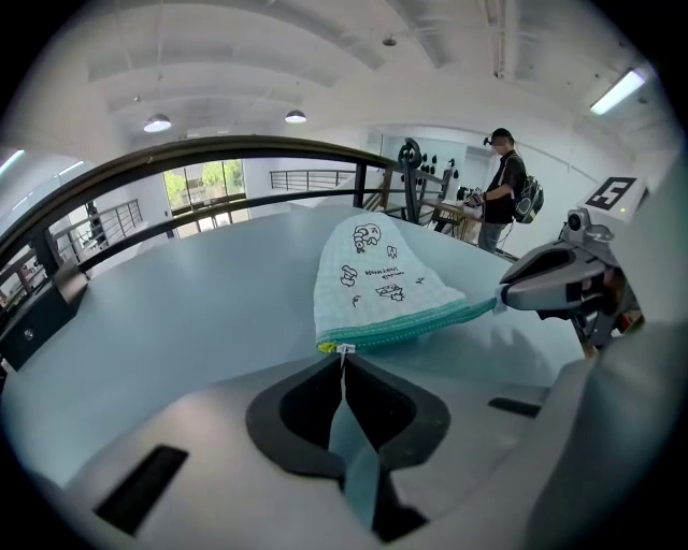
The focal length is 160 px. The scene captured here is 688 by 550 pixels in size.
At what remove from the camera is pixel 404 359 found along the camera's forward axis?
0.450 ft

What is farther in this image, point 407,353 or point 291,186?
point 291,186

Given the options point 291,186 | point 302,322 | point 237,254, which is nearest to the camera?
point 302,322

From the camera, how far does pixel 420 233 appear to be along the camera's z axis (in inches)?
17.42

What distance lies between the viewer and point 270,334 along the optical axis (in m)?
0.14

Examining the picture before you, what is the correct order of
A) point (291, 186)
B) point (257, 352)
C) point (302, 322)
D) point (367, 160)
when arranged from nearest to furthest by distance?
point (257, 352), point (302, 322), point (367, 160), point (291, 186)

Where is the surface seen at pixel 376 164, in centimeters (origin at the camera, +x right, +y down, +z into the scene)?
(22.7, -73.3, 95.1)

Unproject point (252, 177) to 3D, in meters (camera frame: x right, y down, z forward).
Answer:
(-3.789, -4.073, 5.714)

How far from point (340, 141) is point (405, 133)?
1990mm

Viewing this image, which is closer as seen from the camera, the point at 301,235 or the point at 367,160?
the point at 301,235

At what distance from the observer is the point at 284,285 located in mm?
210

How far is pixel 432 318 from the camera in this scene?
146 millimetres

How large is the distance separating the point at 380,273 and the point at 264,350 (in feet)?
0.47

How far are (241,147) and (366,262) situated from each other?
0.58m

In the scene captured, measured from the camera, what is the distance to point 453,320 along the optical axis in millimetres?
145

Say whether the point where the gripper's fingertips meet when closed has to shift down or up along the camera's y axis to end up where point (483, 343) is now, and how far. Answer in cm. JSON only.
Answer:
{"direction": "down", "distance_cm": 2.3}

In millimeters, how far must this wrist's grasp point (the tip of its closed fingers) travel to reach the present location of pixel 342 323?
34

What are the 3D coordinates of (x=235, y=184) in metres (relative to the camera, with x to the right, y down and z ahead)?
(-4.450, -3.790, 5.568)

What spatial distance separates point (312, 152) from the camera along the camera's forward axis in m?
0.60

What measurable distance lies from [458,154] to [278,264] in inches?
221.00

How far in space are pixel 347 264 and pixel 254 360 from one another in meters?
0.13

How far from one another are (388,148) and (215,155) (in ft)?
18.97

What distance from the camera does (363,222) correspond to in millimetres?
206

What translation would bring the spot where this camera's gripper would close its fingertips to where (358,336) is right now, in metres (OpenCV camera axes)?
(0.006, 0.001, 0.026)

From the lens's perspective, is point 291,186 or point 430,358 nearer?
point 430,358

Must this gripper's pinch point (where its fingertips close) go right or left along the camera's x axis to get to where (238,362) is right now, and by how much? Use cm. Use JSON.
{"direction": "left", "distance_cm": 9.9}

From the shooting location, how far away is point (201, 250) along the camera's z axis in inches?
11.16
